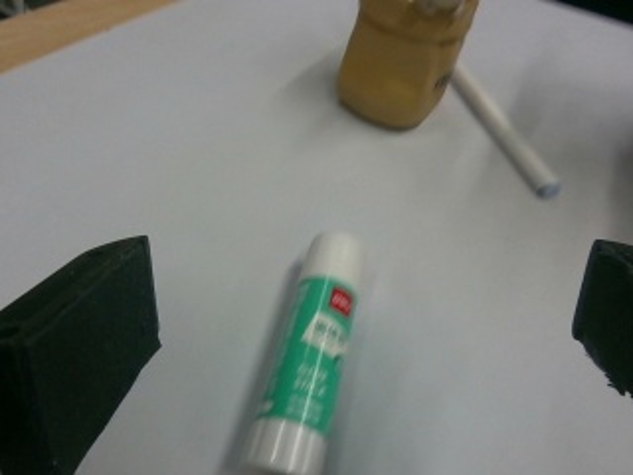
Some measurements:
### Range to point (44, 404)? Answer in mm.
60 mm

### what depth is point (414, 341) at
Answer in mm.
181 mm

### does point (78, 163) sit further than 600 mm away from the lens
No

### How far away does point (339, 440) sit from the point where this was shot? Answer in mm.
151 mm

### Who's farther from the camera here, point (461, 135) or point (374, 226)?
Point (461, 135)

